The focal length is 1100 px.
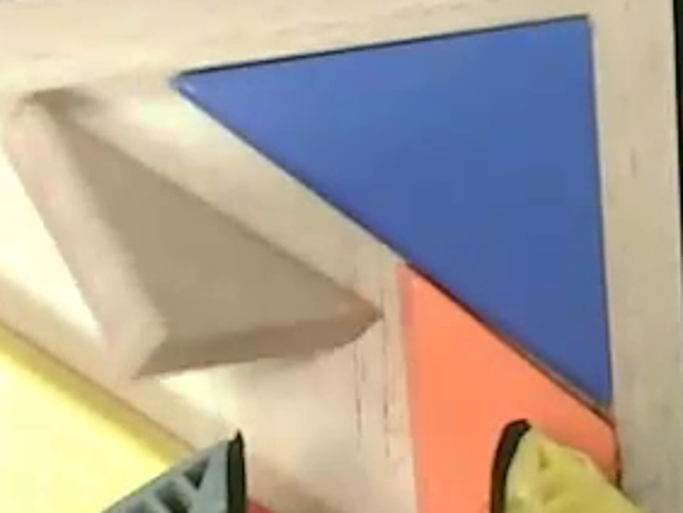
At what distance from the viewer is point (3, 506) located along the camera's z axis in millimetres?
137

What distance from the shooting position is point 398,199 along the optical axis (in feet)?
0.445

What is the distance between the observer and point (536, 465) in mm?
121

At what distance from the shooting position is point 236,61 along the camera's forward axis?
5.07 inches

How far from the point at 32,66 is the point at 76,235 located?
0.066 feet

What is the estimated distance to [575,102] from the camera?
0.136 meters

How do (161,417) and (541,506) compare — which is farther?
(161,417)

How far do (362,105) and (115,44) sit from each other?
30mm

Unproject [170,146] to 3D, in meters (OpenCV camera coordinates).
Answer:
(-0.020, -0.013, 0.132)

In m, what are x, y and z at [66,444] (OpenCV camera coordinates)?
(-0.035, 0.024, 0.137)

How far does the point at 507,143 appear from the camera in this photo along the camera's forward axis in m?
0.136

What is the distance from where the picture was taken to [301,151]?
0.436 ft

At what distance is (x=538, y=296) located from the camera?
140mm

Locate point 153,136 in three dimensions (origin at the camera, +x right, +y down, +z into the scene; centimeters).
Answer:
(-2.2, -1.4, 13.1)

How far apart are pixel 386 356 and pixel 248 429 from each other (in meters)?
0.020

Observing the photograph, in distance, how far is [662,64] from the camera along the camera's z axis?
0.137 metres

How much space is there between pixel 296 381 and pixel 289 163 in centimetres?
2.8

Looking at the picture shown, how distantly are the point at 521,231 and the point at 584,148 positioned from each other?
13mm

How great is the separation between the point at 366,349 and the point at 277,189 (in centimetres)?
2.4

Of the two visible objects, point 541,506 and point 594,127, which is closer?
point 541,506
